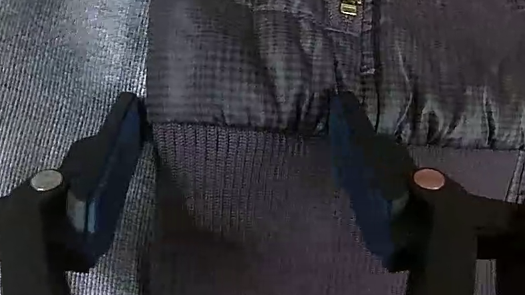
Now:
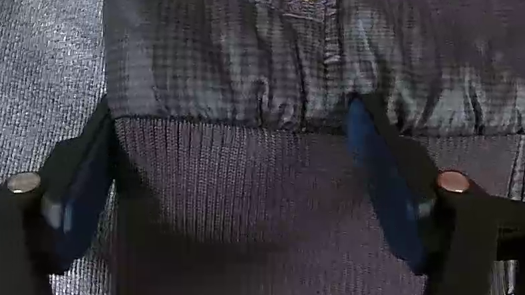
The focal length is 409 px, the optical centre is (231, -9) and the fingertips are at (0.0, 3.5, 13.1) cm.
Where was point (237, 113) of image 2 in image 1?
[281, 122]
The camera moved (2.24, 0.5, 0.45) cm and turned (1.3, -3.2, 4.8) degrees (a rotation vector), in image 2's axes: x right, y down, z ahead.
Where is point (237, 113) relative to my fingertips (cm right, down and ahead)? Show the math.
Same point in image 1: (281, 122)
Lens distortion: small
With the camera's turn undone = (281, 122) rotated by (-1.3, 3.2, -4.8) degrees = (316, 128)
Shift in x = 316 − 237 = 79 px
Pixels from centre = 316 − 231 = 85 px
Depth = (focal length × move right − pixels from centre × move ahead) / shift = (409 × 2.24 − 85 × 0.45) / 79 = (916.16 − 38.25) / 79 = 877.91 / 79 = 11.1 cm
Right of the camera = (x − centre x) × depth / focal length = (237 − 231) × 11.1 / 409 = 0.2 cm
Down from the camera = (y − centre y) × depth / focal length = (113 − (-9)) × 11.1 / 409 = 3.3 cm
From the fingertips = (right, down, depth) − fingertips = (0.2, 3.3, 11.1) − (0.0, 3.5, 13.1) = (0.2, -0.2, -2.0) cm
Between the fingers? yes
